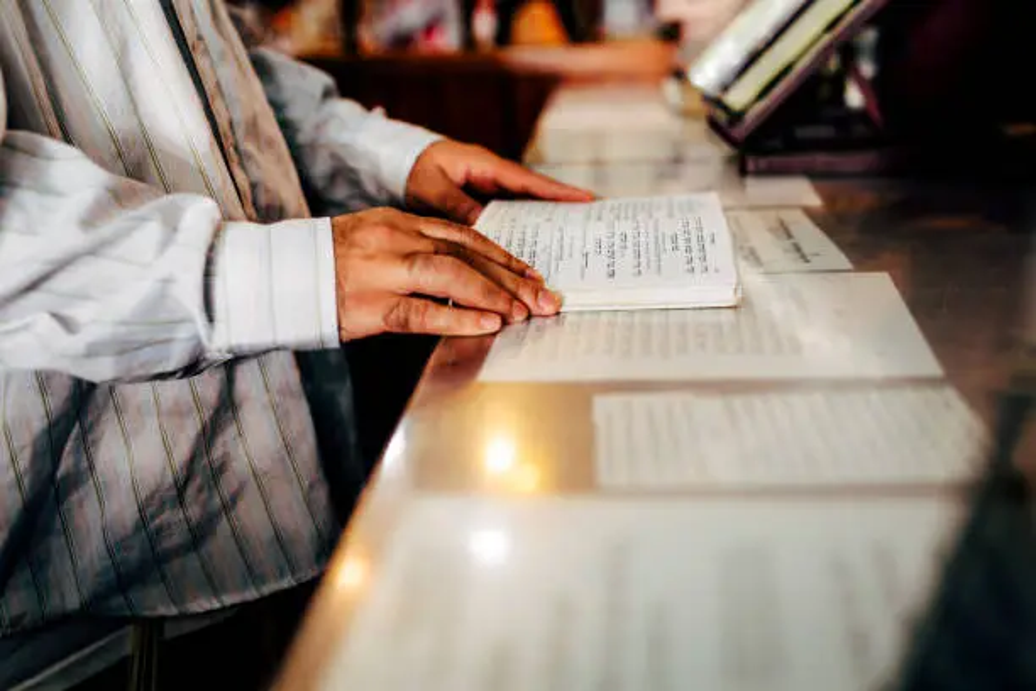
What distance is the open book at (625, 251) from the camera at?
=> 1003 mm.
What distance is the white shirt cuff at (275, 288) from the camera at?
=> 936 mm.
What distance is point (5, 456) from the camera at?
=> 988 mm.
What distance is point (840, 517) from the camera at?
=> 709 mm.
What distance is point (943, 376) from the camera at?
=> 828 mm.
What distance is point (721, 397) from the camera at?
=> 817 mm.
